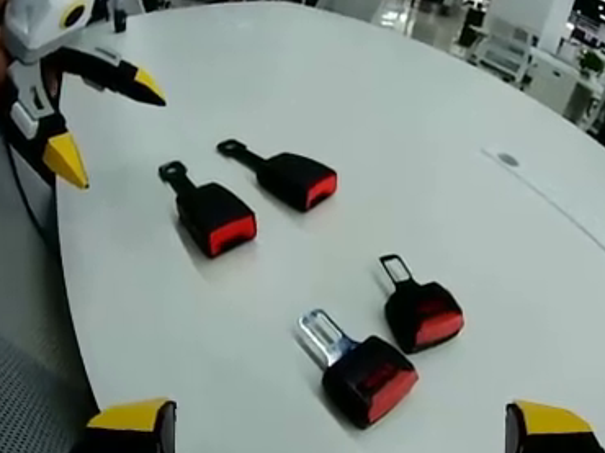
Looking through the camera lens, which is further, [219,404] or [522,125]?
[522,125]

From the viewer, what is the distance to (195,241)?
0.298 m

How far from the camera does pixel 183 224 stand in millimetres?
307

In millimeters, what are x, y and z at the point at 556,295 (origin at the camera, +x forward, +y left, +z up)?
(296, -272, -72)

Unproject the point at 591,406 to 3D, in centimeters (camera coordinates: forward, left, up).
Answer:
(20.1, -25.9, -16.2)

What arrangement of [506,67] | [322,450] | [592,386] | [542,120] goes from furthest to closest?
[506,67], [542,120], [592,386], [322,450]

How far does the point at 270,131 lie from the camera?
46.3cm

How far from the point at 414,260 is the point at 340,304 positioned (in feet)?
0.298

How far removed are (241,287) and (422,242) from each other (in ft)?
0.598

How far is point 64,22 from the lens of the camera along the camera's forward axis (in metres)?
0.204

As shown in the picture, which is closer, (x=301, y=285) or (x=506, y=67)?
(x=301, y=285)

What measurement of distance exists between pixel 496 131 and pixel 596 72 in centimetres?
287.0

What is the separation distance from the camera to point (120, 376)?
20.6 centimetres

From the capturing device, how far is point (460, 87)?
76.3cm

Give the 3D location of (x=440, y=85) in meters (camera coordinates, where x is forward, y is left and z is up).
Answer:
(0.735, -0.323, 0.340)

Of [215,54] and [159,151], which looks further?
[215,54]

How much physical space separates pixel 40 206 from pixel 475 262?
48.0 centimetres

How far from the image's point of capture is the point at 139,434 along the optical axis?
0.259ft

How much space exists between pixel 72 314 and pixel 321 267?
21.9cm

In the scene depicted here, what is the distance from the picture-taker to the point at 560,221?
15.63 inches

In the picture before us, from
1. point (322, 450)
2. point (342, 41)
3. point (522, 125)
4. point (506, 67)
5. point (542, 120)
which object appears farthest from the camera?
point (506, 67)

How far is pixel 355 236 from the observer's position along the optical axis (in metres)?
0.330

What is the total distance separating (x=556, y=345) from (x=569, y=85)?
311.0 cm
